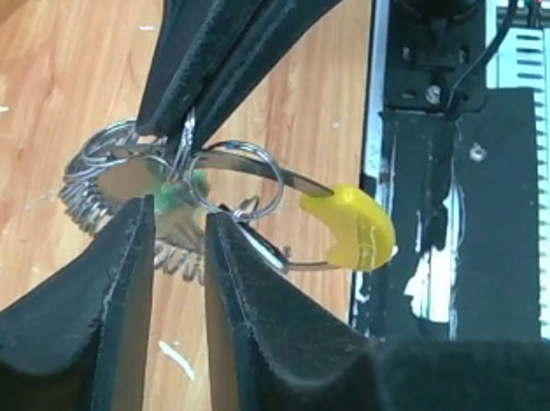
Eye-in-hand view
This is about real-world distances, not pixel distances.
point x=293, y=149 distance from point x=107, y=18: 7.6 in
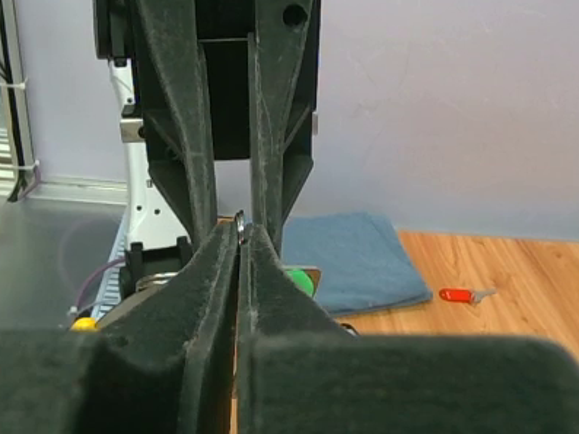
point x=114, y=125 distance from point x=479, y=150: 22.6 in
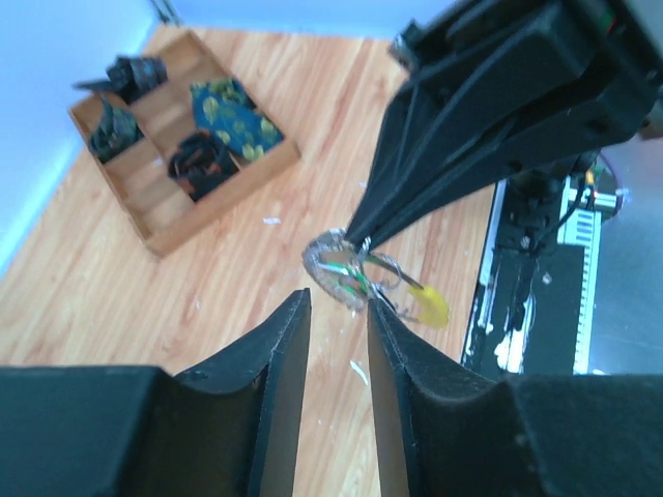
point x=456, y=224 distance from point x=324, y=470: 13.5 in
